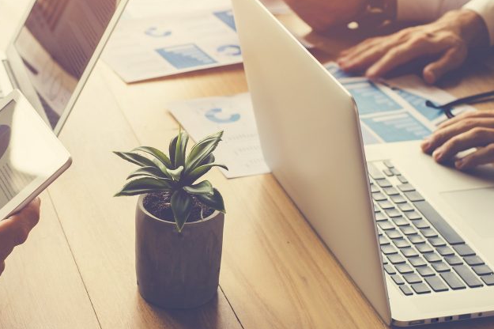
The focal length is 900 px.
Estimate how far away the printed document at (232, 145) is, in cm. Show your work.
Edge pixels: (209, 97), (230, 179)
True size ≈ 12.2 cm
Apparent size = √((230 - 209)² + (179 - 97)²) = 85 px
Distance from the camera = focal length × true size / apparent size = 900 × 12.2 / 85 = 129.2 cm
